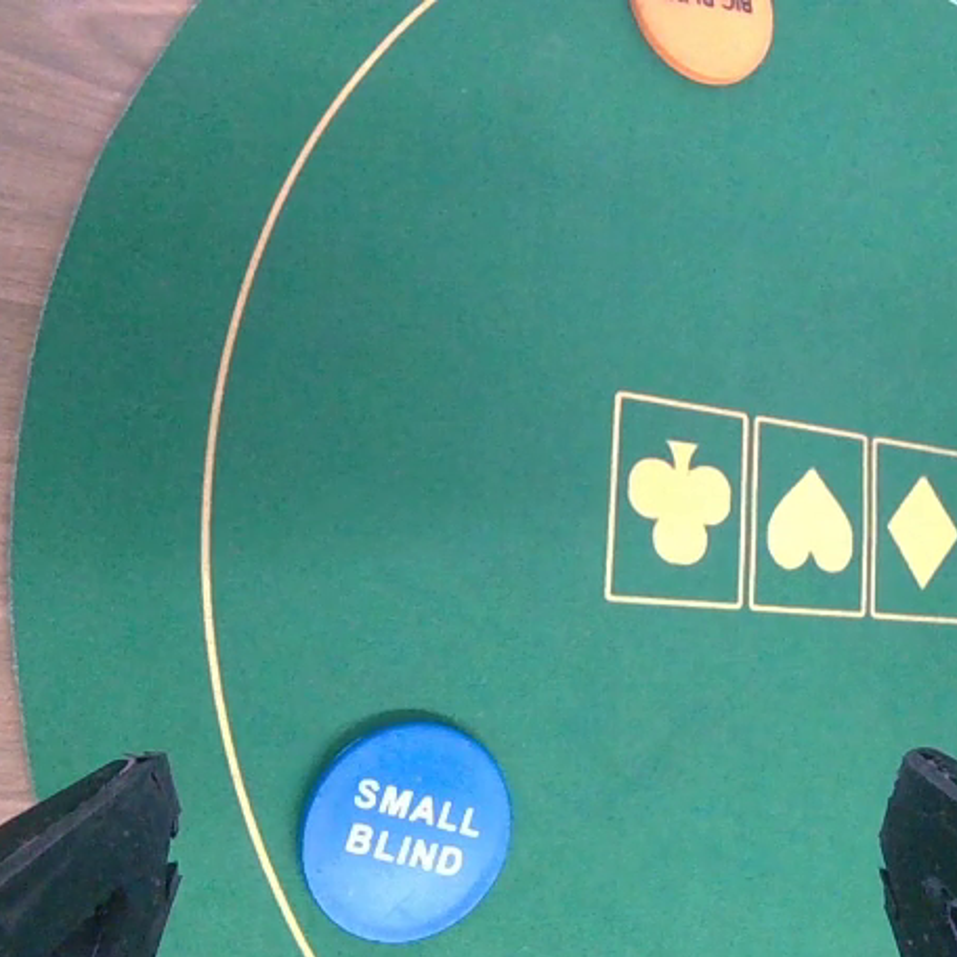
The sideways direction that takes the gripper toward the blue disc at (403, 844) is left.
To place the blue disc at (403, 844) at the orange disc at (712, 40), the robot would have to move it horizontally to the right in the image.
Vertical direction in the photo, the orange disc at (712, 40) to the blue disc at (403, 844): down.
